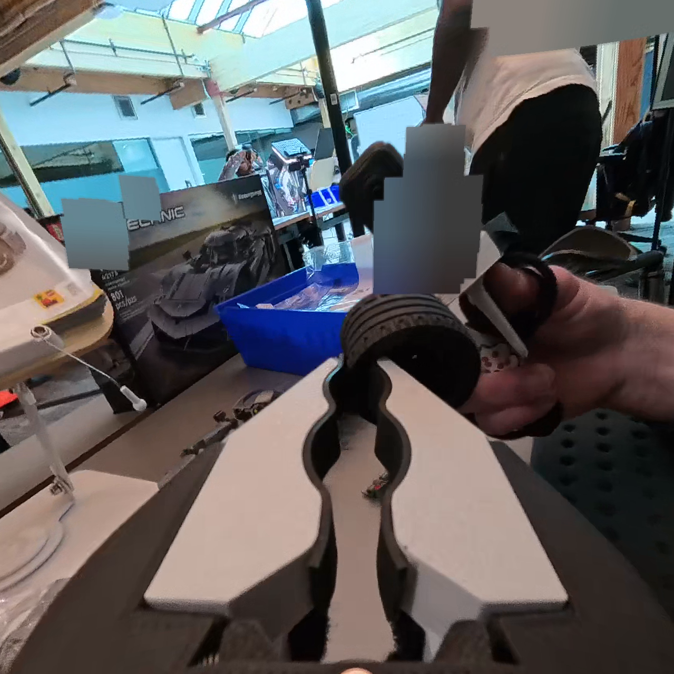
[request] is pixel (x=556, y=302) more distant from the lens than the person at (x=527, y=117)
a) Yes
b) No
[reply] b
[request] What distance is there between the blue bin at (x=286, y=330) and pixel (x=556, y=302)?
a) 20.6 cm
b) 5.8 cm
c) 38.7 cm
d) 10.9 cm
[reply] c
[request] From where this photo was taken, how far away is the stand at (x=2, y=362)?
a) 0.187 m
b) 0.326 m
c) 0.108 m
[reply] b
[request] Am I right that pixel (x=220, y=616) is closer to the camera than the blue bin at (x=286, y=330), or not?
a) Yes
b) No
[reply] a
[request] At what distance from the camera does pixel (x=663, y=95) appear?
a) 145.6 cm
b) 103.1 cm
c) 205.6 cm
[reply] a
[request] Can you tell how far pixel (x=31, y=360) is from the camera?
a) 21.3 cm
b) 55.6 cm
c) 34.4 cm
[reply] c
